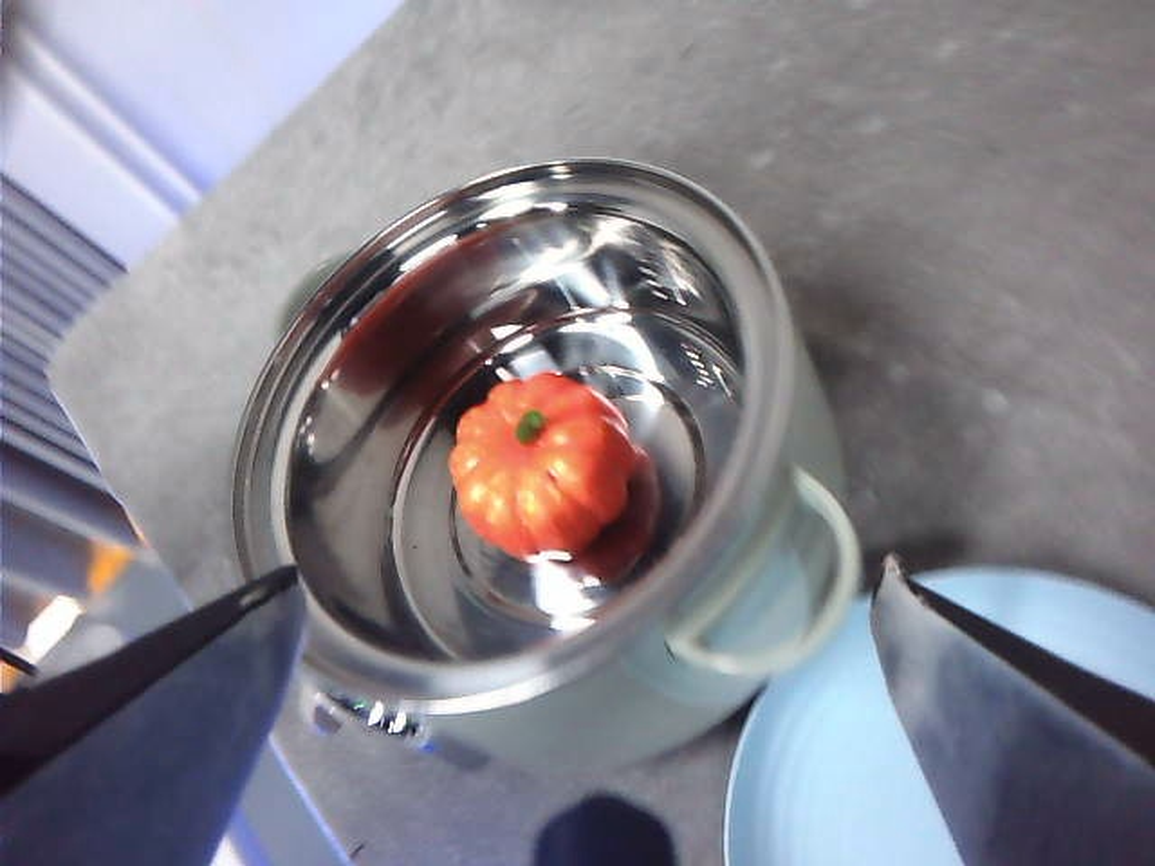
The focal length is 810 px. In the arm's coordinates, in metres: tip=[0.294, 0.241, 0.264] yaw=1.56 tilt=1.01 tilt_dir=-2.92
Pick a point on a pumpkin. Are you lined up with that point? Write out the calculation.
Pumpkin: at (540, 466)
Where the gripper would land if it went straight down: (788, 825)
Gap right in the picture ≈ -0.070 m
Gap up in the picture ≈ 0.120 m
Picture right, in the arm's axes = (cos(yaw), sin(yaw)) = (cos(1.56), sin(1.56)) = (0.011, 1.000)
Picture up, in the arm's axes = (-sin(yaw), cos(yaw)) = (-1.000, 0.011)
Move = gap right × picture right + gap up × picture up = -0.070 × (0.011, 1.000) + 0.120 × (-1.000, 0.011) = (-0.121, -0.069) m
Goal = tip + move = (0.294, 0.241) + (-0.121, -0.069) = (0.173, 0.172) m
Distance to move = √((-0.121)² + (-0.069)²) = 0.139 m
Lined up (within 0.02 m)? 0.139 ≥ 0.02, so no
